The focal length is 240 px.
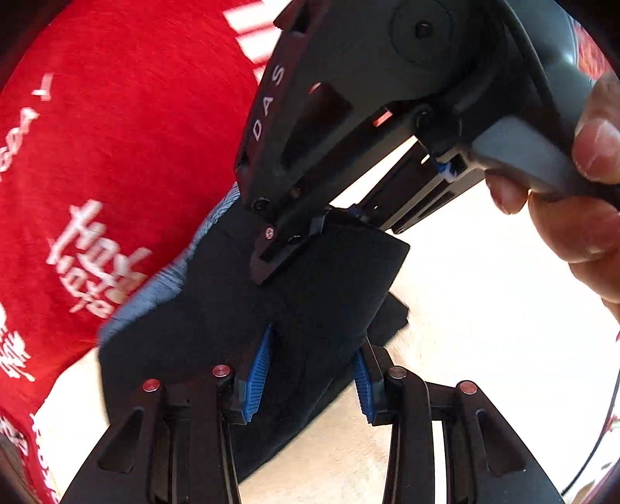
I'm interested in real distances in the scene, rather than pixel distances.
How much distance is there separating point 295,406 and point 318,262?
8.1 centimetres

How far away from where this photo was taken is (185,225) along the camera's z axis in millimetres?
244

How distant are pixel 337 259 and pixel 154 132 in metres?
0.21

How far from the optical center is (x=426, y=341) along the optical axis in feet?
0.56

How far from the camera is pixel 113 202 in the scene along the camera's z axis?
0.589 feet

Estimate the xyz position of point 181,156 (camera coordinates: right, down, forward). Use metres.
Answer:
(-0.131, -0.109, 0.199)

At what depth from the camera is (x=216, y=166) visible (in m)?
0.23

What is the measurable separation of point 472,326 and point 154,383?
0.22 metres

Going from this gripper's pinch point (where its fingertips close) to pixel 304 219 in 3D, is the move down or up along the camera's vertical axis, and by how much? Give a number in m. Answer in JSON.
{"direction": "up", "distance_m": 0.054}

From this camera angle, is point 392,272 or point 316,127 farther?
point 392,272

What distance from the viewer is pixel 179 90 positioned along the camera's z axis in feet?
0.52

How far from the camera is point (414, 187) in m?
0.09

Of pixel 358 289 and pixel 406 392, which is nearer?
pixel 406 392

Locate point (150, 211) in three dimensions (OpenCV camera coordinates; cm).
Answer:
(-17.2, -5.7, 21.0)

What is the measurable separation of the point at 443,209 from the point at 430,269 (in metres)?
0.08

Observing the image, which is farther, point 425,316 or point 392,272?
point 425,316

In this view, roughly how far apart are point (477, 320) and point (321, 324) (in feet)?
0.49

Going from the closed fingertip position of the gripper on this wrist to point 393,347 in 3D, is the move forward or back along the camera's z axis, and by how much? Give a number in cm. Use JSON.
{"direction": "forward", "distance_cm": 4.3}

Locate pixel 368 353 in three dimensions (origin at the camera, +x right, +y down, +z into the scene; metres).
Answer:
(0.025, 0.039, 0.098)

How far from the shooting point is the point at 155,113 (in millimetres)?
160

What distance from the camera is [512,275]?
0.18 m

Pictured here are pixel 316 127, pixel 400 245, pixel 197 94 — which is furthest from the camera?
pixel 197 94

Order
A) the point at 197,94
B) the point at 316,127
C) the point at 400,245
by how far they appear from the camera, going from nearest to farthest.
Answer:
1. the point at 316,127
2. the point at 400,245
3. the point at 197,94

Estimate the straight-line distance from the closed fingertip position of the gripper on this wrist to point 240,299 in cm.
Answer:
5.1

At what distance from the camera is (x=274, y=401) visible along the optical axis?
0.12m

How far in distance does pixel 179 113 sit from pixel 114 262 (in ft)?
0.59

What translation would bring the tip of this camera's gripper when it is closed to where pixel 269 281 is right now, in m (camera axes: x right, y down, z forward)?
(-0.024, -0.026, 0.004)
